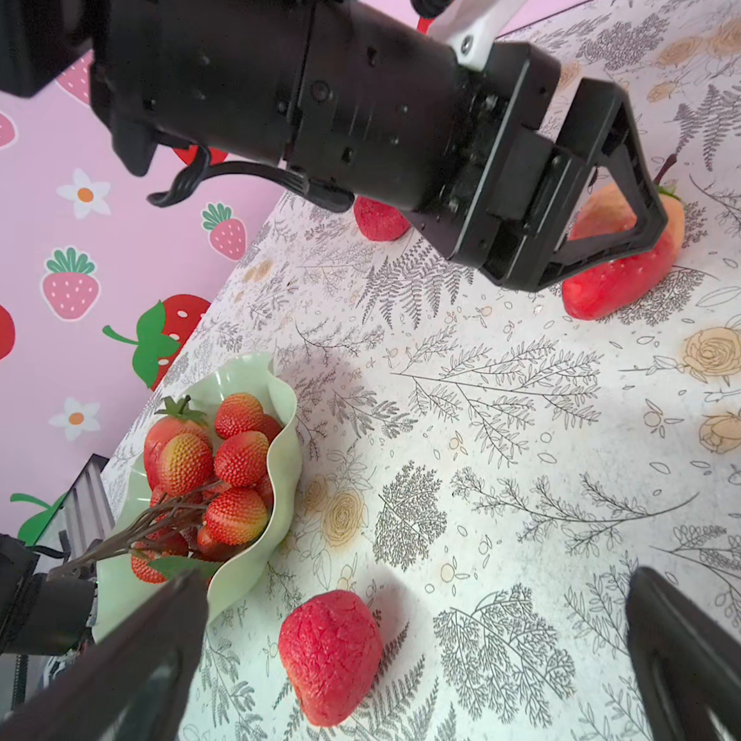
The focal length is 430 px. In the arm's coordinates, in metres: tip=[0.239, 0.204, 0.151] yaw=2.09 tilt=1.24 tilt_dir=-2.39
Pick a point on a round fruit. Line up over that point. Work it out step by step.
Round fruit: at (331, 653)
Where the gripper would land: (598, 660)
Error right in the picture ≈ -0.116 m
Error up in the picture ≈ 0.007 m
Picture right, in the arm's axes = (cos(yaw), sin(yaw)) = (cos(2.09), sin(2.09)) = (-0.496, 0.868)
Picture up, in the arm's axes = (-sin(yaw), cos(yaw)) = (-0.868, -0.496)
Move = error right × picture right + error up × picture up = -0.116 × (-0.496, 0.868) + 0.007 × (-0.868, -0.496) = (0.051, -0.104) m
Goal = tip + move = (0.239, 0.204) + (0.051, -0.104) = (0.290, 0.100) m
Length of the move = √(0.051² + (-0.104)²) = 0.116 m
Already lined up (within 0.02 m)? 0.116 ≥ 0.02, so no
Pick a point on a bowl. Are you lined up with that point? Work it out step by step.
Bowl: at (286, 401)
Where the gripper would land: (598, 660)
Error right in the picture ≈ -0.179 m
Error up in the picture ≈ 0.164 m
Picture right, in the arm's axes = (cos(yaw), sin(yaw)) = (cos(2.09), sin(2.09)) = (-0.496, 0.868)
Picture up, in the arm's axes = (-sin(yaw), cos(yaw)) = (-0.868, -0.496)
Move = error right × picture right + error up × picture up = -0.179 × (-0.496, 0.868) + 0.164 × (-0.868, -0.496) = (-0.054, -0.237) m
Goal = tip + move = (0.239, 0.204) + (-0.054, -0.237) = (0.185, -0.033) m
Length of the move = √((-0.054)² + (-0.237)²) = 0.243 m
Lined up (within 0.02 m)? 0.243 ≥ 0.02, so no
